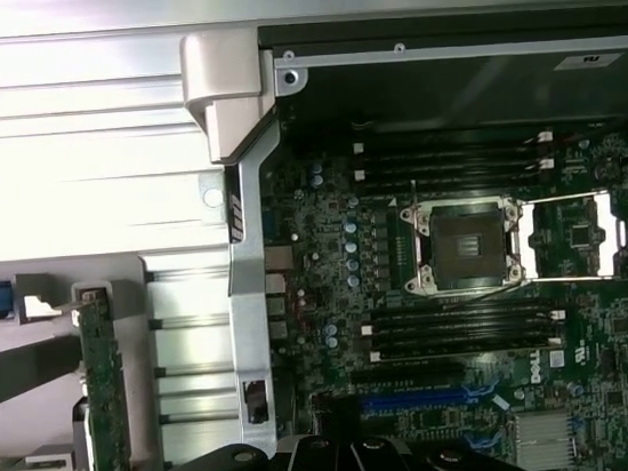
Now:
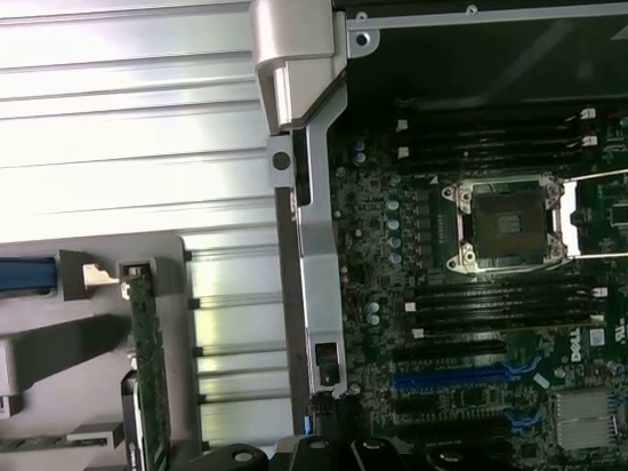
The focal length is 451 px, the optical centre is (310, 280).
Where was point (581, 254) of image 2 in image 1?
[539, 277]
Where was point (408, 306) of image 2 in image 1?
[364, 330]
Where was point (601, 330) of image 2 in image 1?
[561, 352]
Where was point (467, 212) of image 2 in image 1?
[426, 234]
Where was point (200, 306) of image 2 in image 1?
[162, 327]
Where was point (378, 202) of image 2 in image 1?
[336, 225]
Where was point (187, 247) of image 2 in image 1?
[149, 268]
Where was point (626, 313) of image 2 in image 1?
[586, 335]
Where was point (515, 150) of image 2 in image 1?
[474, 172]
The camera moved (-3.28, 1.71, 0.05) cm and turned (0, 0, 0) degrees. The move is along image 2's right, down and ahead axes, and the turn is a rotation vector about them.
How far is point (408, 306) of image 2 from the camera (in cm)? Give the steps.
In image 1: (364, 330)
Lens distortion: small
Corrected for the turn = (364, 330) rotated by (0, 0, 0) degrees = (364, 330)
Disparity in x = 364 - 408 = -44 px
Pixels from centre = 364 - 310 = 54 px
Depth = (focal length * move right - pixels from centre * move ahead) / disparity = (451 * (-3.28) - 54 * 0.05) / (-44) = (-1479.28 - 2.7) / (-44) = -1481.98 / (-44) = 33.7 cm
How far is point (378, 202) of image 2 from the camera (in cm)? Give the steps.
In image 1: (336, 225)
Lens distortion: small
Corrected for the turn = (336, 225) rotated by (0, 0, 0) degrees = (336, 225)
Disparity in x = 336 - 378 = -42 px
Pixels from centre = 336 - 310 = 26 px
Depth = (focal length * move right - pixels from centre * move ahead) / disparity = (451 * (-3.28) - 26 * 0.05) / (-42) = (-1479.28 - 1.3) / (-42) = -1480.58 / (-42) = 35.3 cm
